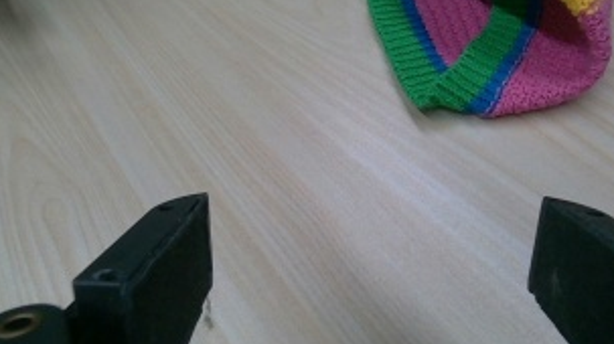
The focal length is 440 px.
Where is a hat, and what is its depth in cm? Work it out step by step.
Location: (495, 25)
Endpoints: (375, 30), (610, 30)
Apparent size = 610 - 375 = 235 px
Real size ≈ 9.9 cm
Distance from the camera = focal length * real size / apparent size = 440 * 9.9 / 235 = 18.5 cm
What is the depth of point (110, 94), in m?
0.233
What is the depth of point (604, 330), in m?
0.073
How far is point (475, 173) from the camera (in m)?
0.171
